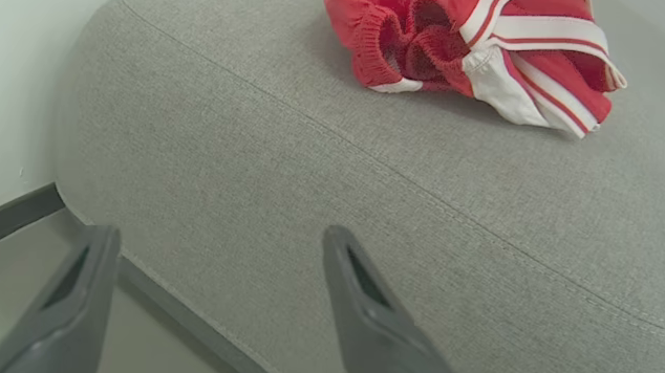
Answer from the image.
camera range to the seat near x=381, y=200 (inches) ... 14
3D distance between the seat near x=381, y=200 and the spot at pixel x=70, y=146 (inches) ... 12
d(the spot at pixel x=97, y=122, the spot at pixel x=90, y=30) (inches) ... 3
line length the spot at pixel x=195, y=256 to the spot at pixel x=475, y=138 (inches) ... 9
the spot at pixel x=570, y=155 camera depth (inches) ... 17
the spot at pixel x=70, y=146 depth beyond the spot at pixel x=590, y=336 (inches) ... 4
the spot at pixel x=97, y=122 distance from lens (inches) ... 17
